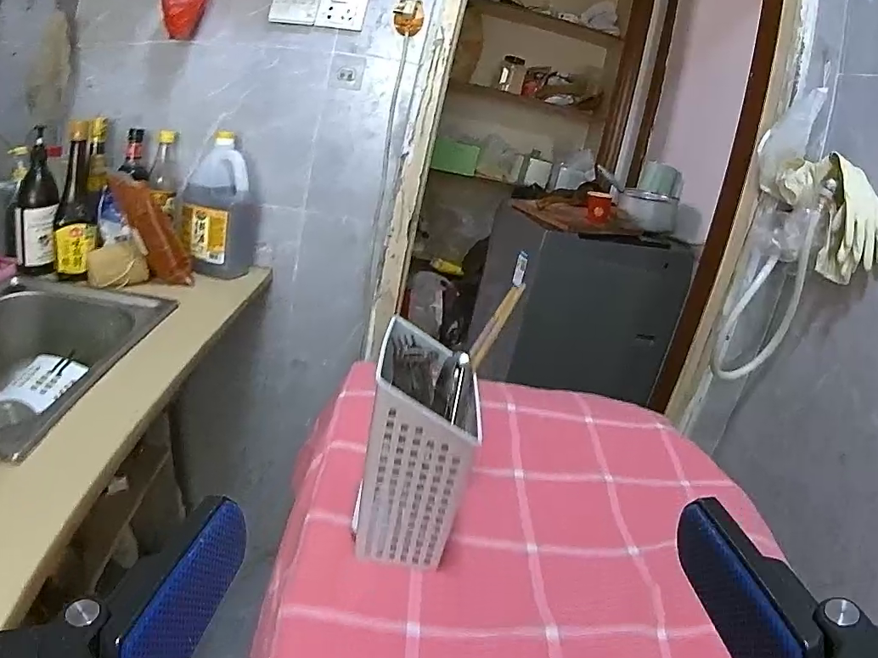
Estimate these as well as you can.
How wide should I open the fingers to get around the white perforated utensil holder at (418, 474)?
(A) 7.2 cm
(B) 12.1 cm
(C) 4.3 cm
A
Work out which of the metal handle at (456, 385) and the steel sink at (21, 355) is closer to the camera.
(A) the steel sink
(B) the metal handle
B
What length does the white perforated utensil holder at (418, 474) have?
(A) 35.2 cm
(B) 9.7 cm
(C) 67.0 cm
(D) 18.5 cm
D
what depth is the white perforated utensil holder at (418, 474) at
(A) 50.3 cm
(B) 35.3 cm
B
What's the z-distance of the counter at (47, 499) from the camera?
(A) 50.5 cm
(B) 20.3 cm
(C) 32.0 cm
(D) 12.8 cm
C
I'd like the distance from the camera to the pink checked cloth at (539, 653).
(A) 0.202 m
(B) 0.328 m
B
